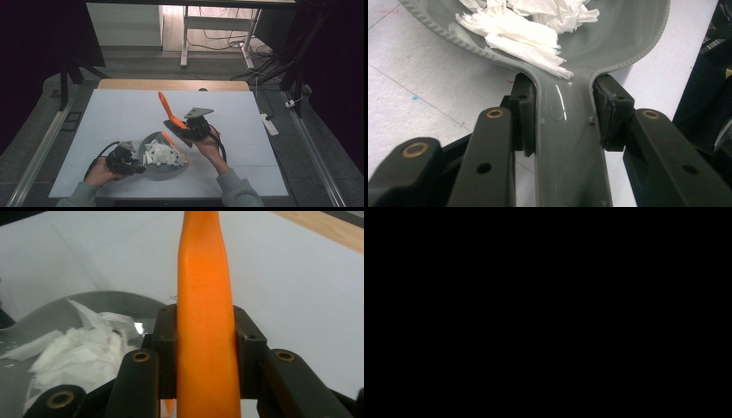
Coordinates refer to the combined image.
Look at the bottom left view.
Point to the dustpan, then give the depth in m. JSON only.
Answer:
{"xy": [44, 320], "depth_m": 0.218}

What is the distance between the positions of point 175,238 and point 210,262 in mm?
242

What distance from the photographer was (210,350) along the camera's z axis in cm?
8.0

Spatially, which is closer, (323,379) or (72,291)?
(323,379)

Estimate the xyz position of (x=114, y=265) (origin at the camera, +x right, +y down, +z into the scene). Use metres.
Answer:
(-0.090, -0.066, 0.290)

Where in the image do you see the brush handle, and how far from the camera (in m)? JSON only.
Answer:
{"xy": [203, 280], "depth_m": 0.092}

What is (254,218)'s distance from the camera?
0.34 metres

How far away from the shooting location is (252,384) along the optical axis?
0.08 meters

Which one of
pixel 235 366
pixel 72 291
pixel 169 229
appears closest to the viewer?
pixel 235 366

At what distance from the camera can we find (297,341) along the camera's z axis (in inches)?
8.53

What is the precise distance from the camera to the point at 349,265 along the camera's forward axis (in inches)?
10.84

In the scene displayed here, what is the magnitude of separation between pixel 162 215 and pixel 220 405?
0.34m

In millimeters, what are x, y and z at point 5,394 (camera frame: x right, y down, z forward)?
(-159, 72, 194)

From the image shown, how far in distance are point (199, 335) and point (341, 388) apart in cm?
17.9

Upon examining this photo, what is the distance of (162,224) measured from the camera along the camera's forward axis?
1.116 feet

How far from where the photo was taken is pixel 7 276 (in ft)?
0.93

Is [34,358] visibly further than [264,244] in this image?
No

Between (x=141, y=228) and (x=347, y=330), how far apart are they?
30.0cm

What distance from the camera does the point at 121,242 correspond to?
31.8 cm
